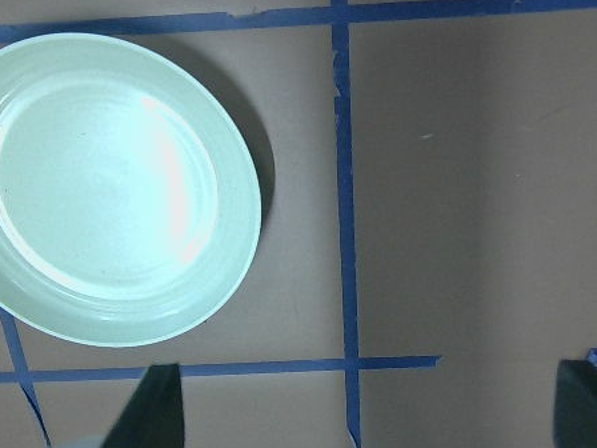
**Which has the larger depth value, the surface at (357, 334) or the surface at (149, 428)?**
surface at (357, 334)

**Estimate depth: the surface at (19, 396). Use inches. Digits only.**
18.3

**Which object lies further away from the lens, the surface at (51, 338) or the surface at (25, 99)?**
surface at (51, 338)

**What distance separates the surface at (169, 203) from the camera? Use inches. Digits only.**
15.5

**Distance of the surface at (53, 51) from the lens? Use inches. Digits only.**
13.7

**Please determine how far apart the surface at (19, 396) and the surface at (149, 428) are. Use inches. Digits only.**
15.7

